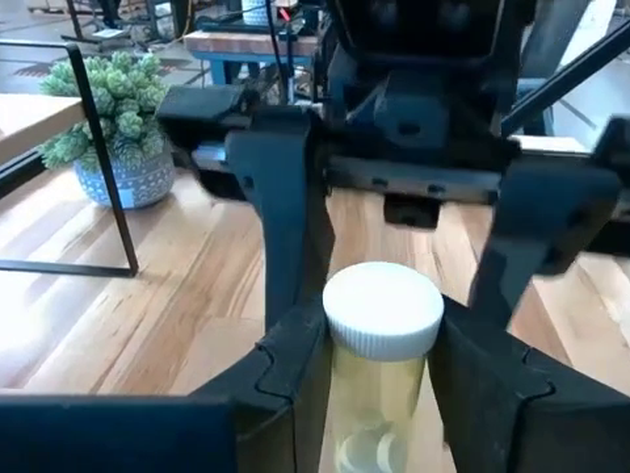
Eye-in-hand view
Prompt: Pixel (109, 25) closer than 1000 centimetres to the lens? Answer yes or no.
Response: Yes.

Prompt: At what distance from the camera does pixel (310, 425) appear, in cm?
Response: Maybe 7.0 centimetres.

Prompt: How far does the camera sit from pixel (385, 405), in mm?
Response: That's 100 millimetres.

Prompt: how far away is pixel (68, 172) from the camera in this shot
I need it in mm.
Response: It's 535 millimetres away.

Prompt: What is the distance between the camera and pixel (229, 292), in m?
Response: 0.344 metres from the camera.

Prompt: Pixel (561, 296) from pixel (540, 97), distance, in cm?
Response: About 23.4 centimetres apart.

